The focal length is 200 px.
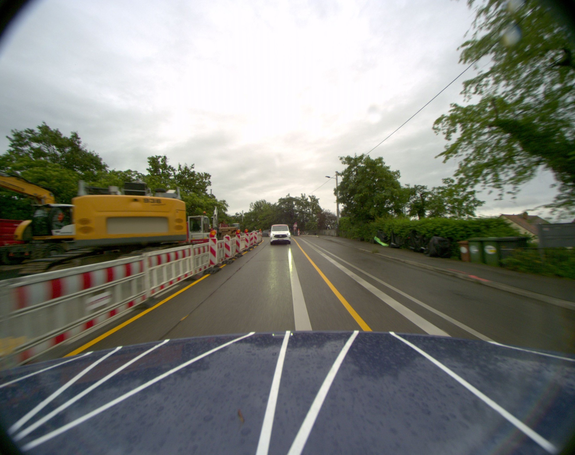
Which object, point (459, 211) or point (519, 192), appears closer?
point (519, 192)

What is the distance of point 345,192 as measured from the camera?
731 inches

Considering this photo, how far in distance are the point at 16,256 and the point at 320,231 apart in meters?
34.2

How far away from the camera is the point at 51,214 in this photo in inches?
407

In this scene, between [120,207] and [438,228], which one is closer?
[120,207]

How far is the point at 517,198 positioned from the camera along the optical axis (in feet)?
31.2

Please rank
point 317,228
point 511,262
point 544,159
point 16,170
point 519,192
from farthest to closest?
point 317,228 > point 16,170 > point 519,192 > point 544,159 > point 511,262

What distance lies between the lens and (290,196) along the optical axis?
50.4 meters

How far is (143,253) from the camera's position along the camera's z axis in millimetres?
6613

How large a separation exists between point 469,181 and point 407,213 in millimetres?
8588

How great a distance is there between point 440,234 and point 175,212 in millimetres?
11086

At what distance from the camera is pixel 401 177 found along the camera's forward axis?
20.2 m

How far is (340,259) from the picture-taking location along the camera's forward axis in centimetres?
1062

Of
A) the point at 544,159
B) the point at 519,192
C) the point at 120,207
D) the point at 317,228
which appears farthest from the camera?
the point at 317,228

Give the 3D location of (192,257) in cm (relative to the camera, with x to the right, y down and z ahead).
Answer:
(-316, 91, 666)

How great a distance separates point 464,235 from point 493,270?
227cm

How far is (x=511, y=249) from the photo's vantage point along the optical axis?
21.3ft

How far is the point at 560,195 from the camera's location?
27.6 feet

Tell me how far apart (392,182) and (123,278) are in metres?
19.7

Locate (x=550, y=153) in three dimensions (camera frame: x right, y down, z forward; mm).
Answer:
(9951, -2900, 7658)

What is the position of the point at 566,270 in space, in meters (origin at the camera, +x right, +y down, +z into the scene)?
(8.12, 1.20, 5.90)

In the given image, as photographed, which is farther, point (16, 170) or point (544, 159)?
point (16, 170)

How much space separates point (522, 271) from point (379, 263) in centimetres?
430
